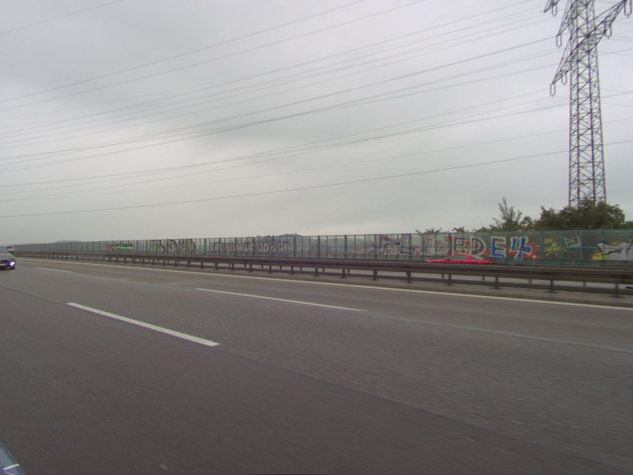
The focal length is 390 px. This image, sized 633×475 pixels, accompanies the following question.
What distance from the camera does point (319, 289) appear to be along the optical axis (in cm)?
1194

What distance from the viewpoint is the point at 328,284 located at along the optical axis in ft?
44.8

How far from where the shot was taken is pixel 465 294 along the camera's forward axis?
10766mm

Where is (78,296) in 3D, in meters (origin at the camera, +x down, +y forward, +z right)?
(1.60, 10.65, -6.65)

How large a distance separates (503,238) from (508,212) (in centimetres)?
685

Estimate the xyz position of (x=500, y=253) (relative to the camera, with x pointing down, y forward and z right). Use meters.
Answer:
(1.17, 30.39, 13.66)

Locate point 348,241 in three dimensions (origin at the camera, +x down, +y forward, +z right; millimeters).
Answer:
(379, 39095, 3103)

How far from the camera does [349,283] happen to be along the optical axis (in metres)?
13.6

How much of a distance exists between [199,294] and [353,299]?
4.32 meters

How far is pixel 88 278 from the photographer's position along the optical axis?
656 inches

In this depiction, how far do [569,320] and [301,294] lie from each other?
20.1ft

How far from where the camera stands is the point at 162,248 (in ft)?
203

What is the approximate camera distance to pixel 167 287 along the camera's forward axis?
41.9ft

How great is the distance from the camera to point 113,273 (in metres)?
19.0

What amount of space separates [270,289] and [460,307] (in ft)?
18.2

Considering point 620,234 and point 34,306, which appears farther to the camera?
point 620,234

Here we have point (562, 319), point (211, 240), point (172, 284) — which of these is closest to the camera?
point (562, 319)

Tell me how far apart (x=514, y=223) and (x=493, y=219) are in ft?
5.72

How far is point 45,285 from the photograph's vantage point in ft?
45.2

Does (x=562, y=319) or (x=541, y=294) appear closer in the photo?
(x=562, y=319)

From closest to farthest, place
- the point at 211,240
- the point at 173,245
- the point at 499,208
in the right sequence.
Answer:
the point at 499,208
the point at 211,240
the point at 173,245

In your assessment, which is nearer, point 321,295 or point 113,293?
point 321,295

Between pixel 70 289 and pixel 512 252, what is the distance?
28.4 metres
